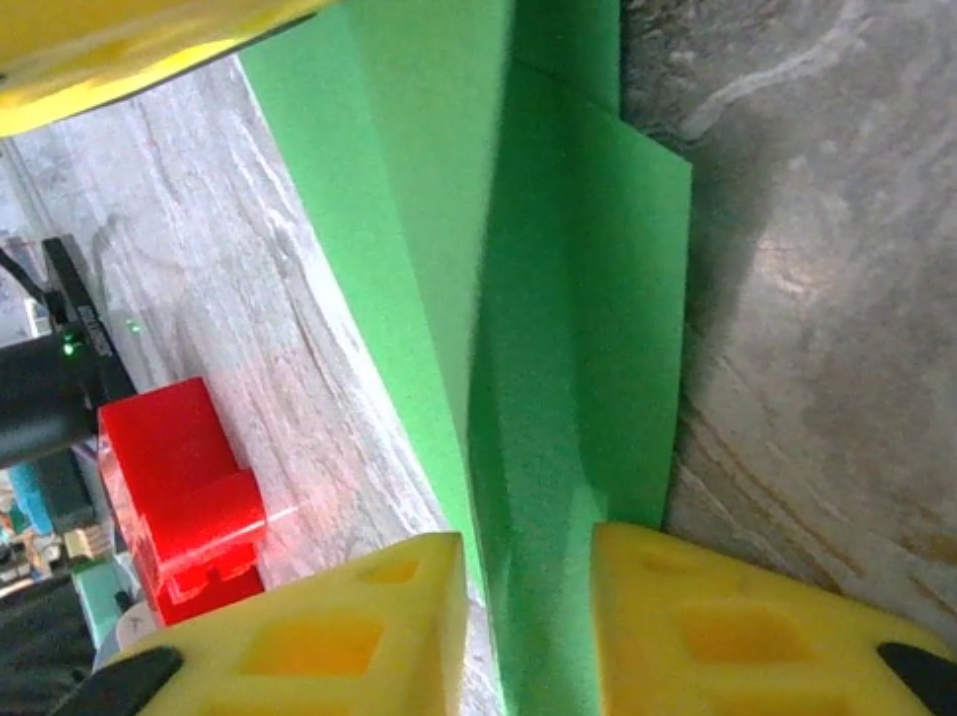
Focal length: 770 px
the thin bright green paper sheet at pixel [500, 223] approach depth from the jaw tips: 0.6 inches
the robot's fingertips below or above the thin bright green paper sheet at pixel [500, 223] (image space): below
